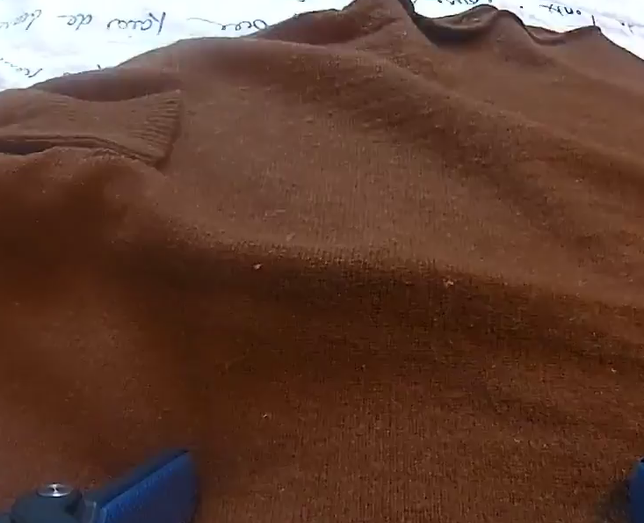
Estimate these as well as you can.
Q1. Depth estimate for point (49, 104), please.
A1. Approx. 26 cm.

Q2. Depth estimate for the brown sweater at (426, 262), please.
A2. Approx. 18 cm.

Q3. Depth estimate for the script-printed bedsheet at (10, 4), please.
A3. Approx. 39 cm.

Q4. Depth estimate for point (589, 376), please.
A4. Approx. 16 cm.

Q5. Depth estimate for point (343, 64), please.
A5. Approx. 29 cm.

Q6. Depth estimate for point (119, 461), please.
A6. Approx. 14 cm.

